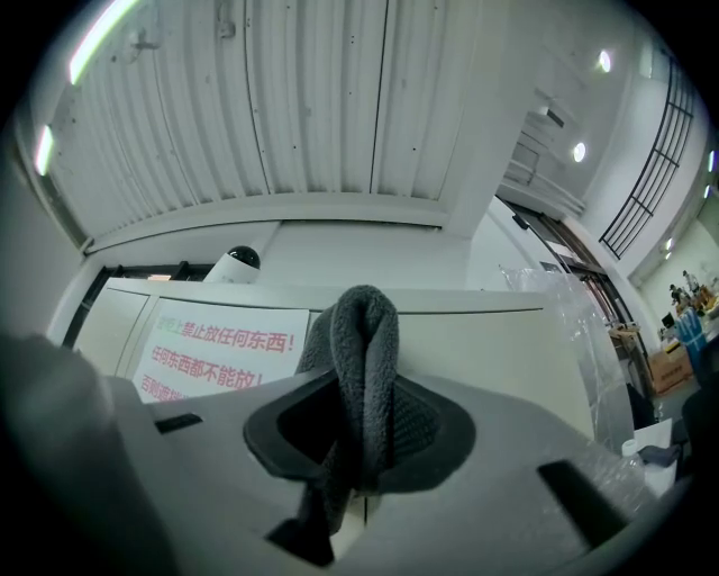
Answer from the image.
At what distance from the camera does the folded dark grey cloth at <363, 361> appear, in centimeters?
8.8
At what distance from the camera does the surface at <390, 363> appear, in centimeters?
8.6
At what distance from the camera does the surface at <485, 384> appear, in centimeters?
12.4
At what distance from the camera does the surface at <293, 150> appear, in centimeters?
86.3
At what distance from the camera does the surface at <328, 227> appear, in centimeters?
106.3
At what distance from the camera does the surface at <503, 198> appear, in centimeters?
270.9
